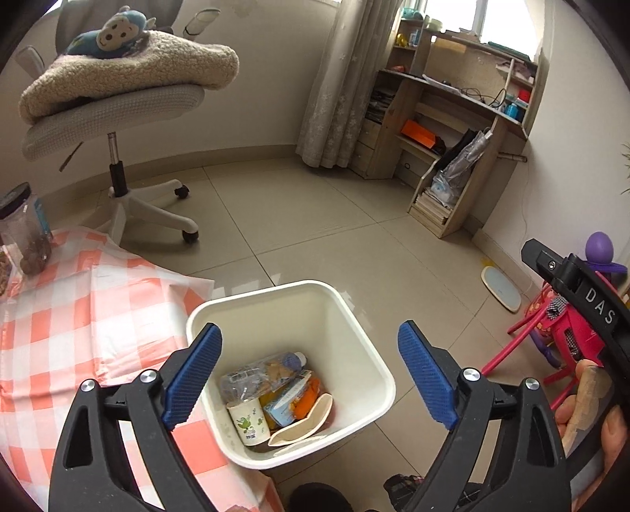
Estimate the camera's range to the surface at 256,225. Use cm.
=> 87.6 cm
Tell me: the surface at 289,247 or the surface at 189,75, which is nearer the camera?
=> the surface at 189,75
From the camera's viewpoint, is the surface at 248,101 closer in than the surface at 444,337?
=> no
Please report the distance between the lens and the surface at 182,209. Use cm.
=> 85.8 cm
